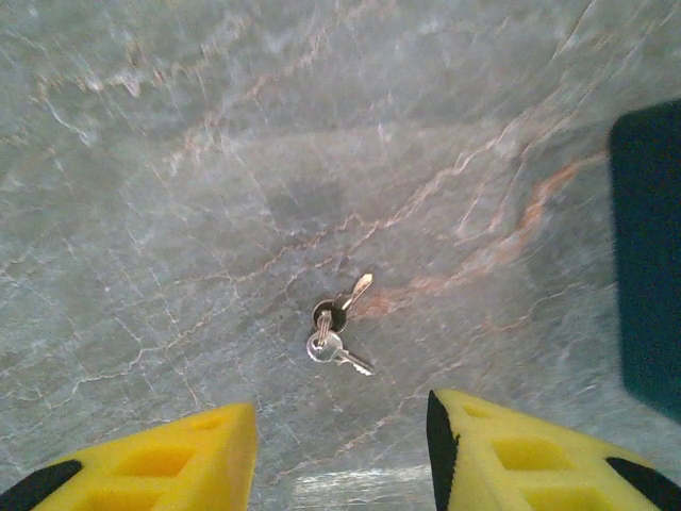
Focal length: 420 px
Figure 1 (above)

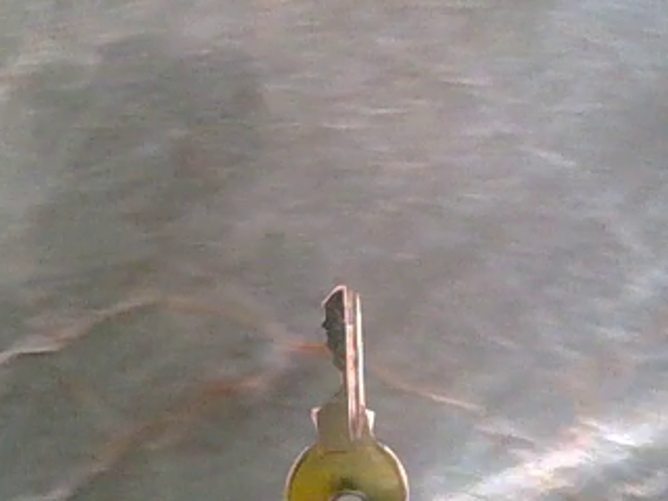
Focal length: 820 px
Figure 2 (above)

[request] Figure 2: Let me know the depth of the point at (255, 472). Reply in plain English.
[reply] The point at (255, 472) is at a depth of 12.4 centimeters.
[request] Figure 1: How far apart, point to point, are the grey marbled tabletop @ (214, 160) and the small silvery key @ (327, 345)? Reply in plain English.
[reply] The grey marbled tabletop @ (214, 160) and the small silvery key @ (327, 345) are 8.4 centimeters apart.
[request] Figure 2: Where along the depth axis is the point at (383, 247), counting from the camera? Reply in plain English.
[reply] The estimated depth of the point at (383, 247) from the camera is 12.3 centimeters.
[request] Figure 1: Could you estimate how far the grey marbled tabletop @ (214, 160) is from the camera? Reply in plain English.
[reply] The camera is separated from the grey marbled tabletop @ (214, 160) by 15.8 centimeters.
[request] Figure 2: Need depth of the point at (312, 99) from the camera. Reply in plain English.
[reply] Measured from the camera, the point at (312, 99) is 11.8 centimeters away.
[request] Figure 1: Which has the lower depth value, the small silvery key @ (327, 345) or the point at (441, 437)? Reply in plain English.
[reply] Between the small silvery key @ (327, 345) and the point at (441, 437), the one that comes first in depth is the point at (441, 437).
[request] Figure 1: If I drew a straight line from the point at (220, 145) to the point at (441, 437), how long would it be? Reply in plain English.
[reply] As the crow flies, the point at (220, 145) to the point at (441, 437) is 12.6 centimeters.
